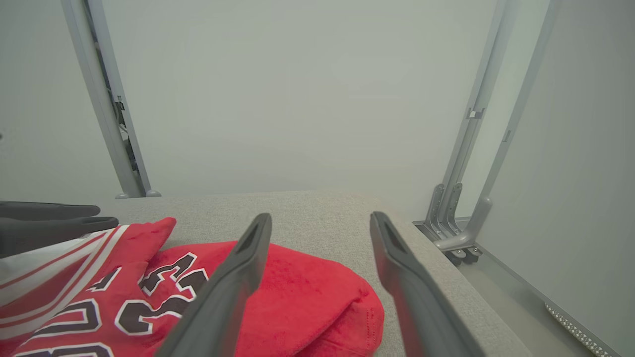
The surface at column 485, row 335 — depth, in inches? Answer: 9.3 inches
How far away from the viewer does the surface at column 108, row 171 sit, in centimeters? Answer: 65.6 centimeters
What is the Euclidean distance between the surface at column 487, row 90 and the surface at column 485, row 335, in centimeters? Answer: 79.3 centimeters
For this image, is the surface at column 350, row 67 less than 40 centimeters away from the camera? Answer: no
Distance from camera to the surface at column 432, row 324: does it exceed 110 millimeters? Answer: no
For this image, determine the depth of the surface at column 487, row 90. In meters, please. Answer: 0.754 meters
